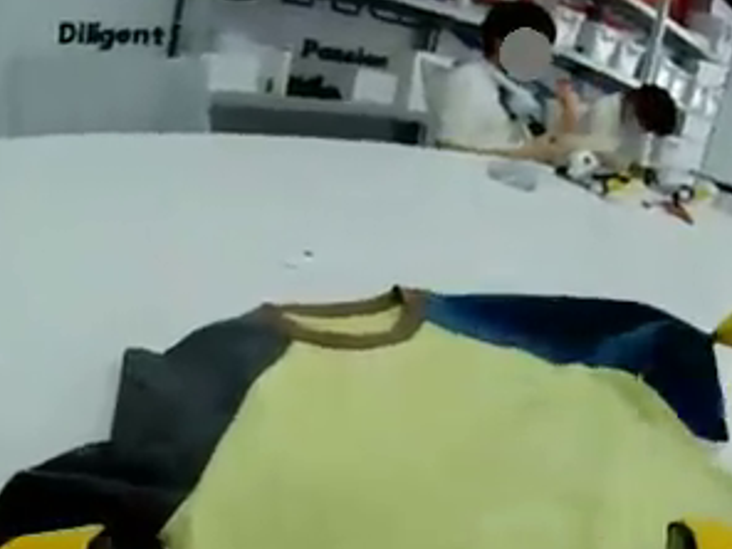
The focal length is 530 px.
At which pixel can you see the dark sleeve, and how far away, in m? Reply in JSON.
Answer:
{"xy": [102, 500], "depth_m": 0.182}

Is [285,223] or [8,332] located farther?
[285,223]

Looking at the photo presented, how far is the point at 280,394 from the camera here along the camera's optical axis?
308 mm

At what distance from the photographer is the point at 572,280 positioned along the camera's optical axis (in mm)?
604

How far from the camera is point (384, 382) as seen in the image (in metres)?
0.34

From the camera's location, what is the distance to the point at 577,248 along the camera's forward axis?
733 millimetres

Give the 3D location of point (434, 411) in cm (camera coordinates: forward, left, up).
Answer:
(32.3, -4.3, -8.7)

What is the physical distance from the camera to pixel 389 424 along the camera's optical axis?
0.992ft

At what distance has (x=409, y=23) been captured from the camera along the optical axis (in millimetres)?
2903

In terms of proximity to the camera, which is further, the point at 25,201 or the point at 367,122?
the point at 367,122

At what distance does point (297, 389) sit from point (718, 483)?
303 mm

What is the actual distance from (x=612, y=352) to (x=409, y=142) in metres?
2.69

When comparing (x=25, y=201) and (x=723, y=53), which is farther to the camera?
(x=723, y=53)

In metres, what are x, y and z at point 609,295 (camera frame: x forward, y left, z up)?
(0.584, -0.293, -0.023)

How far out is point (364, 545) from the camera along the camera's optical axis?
0.22 metres

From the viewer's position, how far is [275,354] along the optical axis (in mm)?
346

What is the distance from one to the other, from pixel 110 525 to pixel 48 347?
175 millimetres

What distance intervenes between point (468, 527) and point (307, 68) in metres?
2.81
